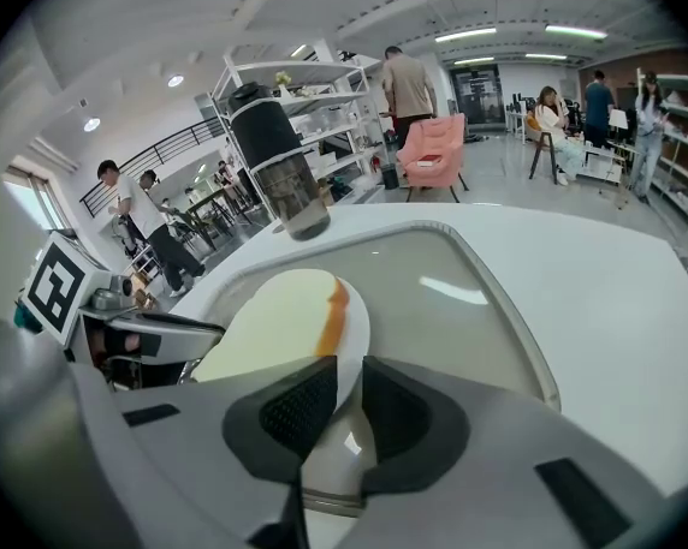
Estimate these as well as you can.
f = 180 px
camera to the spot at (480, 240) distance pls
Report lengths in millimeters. around 169 millimeters
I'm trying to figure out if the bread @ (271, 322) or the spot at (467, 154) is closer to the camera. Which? the bread @ (271, 322)
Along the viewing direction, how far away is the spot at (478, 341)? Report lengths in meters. around 0.102 meters
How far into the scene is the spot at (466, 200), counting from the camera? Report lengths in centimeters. around 166.1 centimeters
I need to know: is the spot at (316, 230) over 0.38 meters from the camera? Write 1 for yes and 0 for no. 0
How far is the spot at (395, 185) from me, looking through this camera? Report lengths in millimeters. around 2427 millimeters
